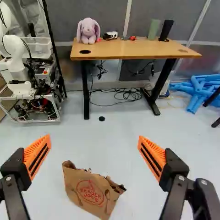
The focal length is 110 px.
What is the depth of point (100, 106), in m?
1.45
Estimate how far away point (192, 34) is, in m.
1.30
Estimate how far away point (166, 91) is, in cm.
152.8
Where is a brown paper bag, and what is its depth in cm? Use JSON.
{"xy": [91, 191], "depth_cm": 67.8}
